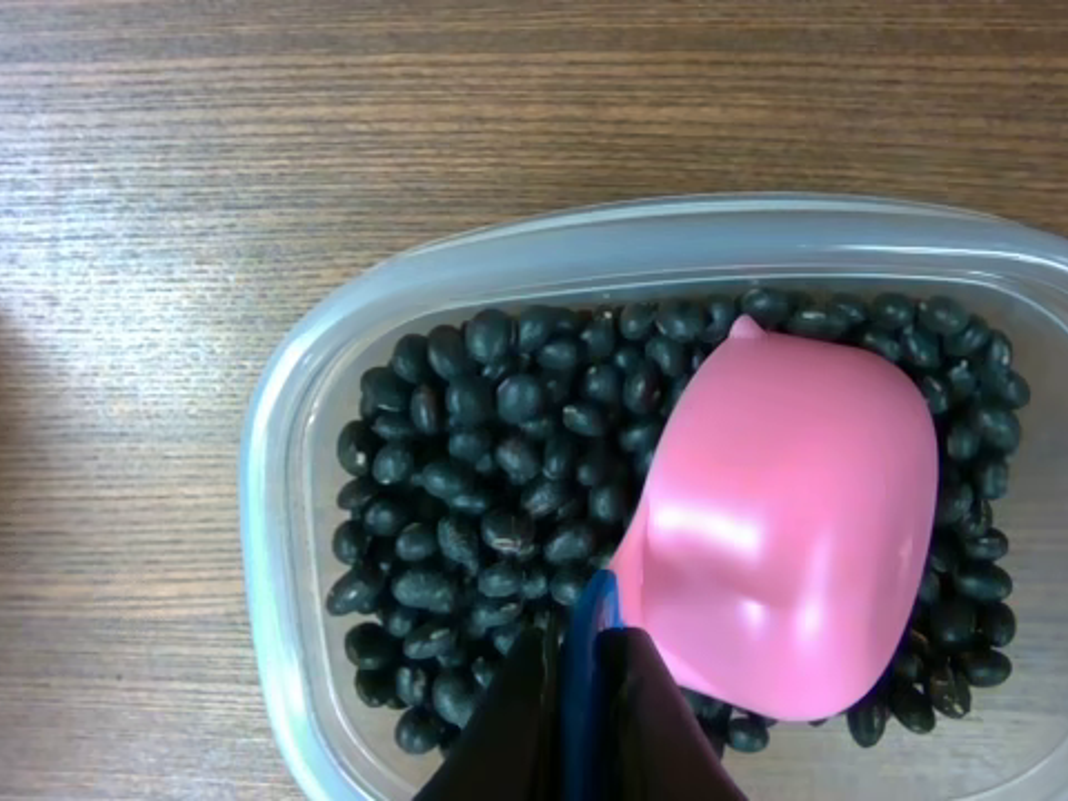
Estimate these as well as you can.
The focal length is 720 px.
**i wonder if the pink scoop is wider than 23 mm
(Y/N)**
Y

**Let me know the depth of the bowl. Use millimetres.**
Maybe 117 mm.

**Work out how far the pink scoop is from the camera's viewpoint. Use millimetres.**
It's roughly 121 mm from the lens.

